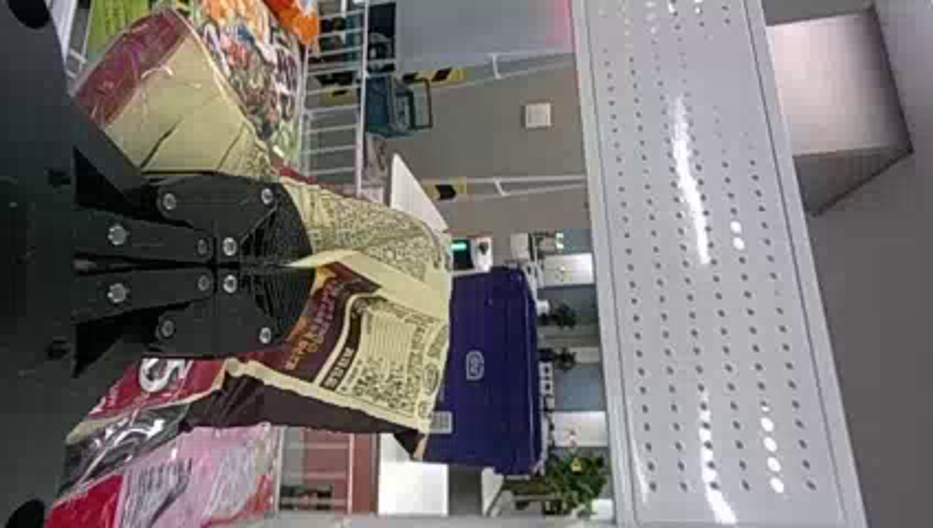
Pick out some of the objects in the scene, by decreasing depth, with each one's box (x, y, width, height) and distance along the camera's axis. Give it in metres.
- green potted plant: [508, 455, 99, 62]; 8.219 m
- dark blue box: [425, 268, 119, 207]; 1.243 m
- pink plastic package: [46, 425, 233, 103]; 0.320 m

